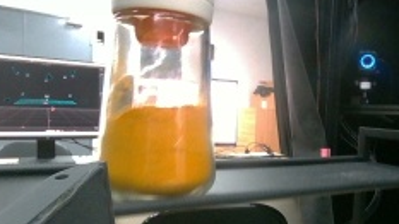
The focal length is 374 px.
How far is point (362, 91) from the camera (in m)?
1.544
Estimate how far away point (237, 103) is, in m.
2.033
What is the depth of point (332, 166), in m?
0.395
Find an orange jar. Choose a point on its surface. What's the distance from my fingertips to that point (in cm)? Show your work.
Where the fingertips would meet: at (286, 174), depth ≈ 11.4 cm
Orange jar: at (160, 79), depth ≈ 20.5 cm
Ahead = object depth - fingertip depth = 20.5 - 11.4 = 9.1 cm
Right of the fingertips ≈ -6.2 cm
Down from the fingertips ≈ -4.6 cm
Total distance = √(ahead² + right² + down²) = √(9.1² + (-6.2)² + (-4.6)²) = 11.9 cm
